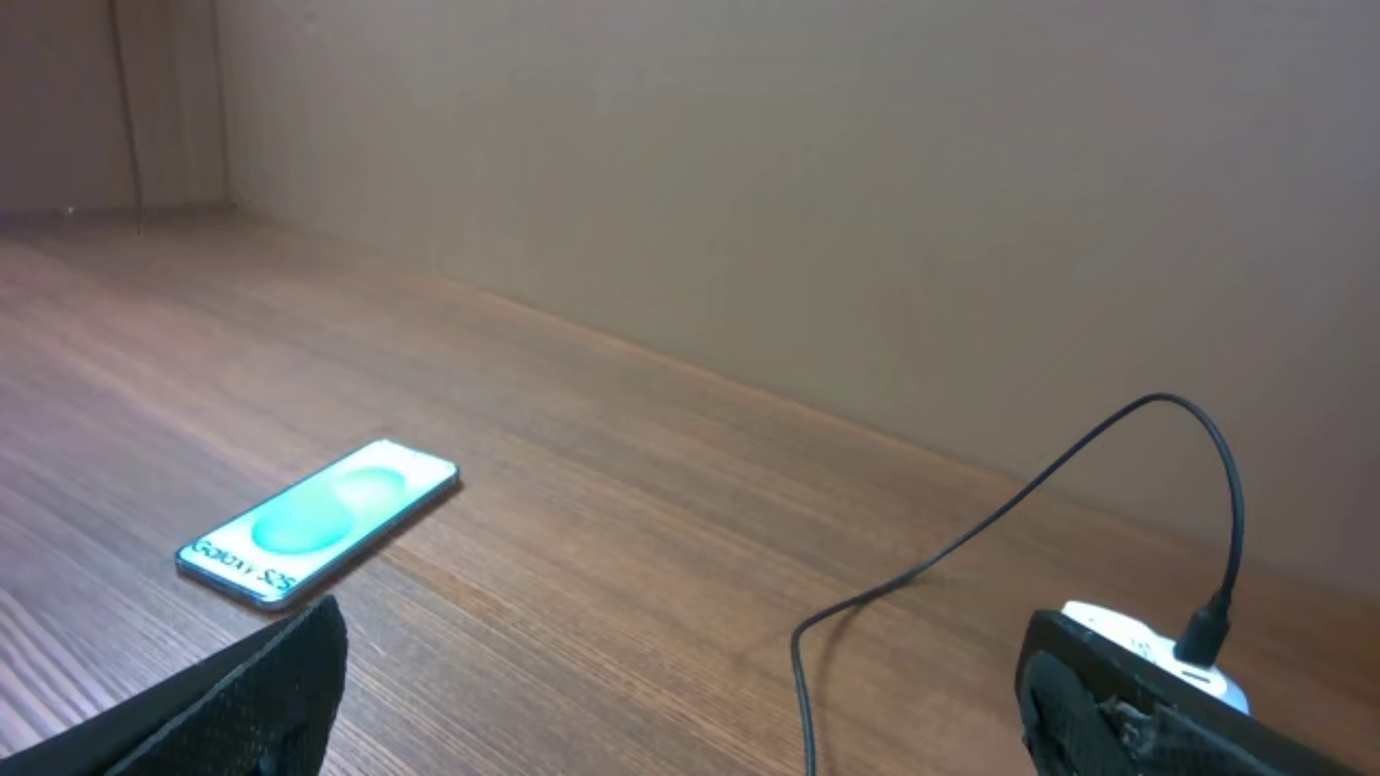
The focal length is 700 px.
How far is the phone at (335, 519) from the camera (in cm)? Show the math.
True size: about 14.3 cm
Edge pixels: (216, 587), (441, 459)
Size in the image = sqrt((441 - 216)^2 + (587 - 459)^2) = 259 px
Distance = focal length * true size / size in the image = 700 * 14.3 / 259 = 38.6 cm
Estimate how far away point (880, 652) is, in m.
0.372
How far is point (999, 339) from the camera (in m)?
0.563
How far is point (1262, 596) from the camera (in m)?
0.482
